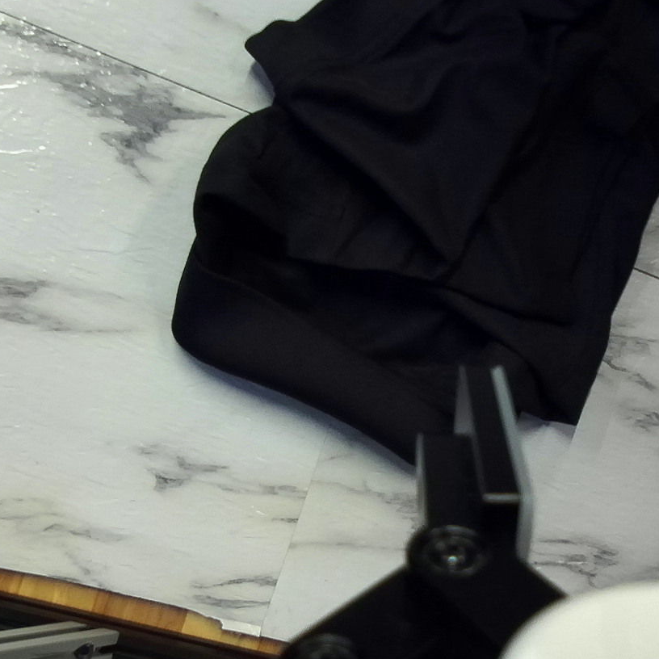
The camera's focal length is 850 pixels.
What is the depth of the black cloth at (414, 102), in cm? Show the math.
Physical size ≈ 24.1 cm
Edges: (264, 30), (648, 214)
Size in pixels = √((648 − 264)² + (214 − 30)²) = 426 px
Depth = focal length × physical size ÷ size in pixels = 850 × 24.1 ÷ 426 = 48.1 cm
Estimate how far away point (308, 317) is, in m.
0.462
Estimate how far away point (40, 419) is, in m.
0.445
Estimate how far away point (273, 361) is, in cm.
45.1
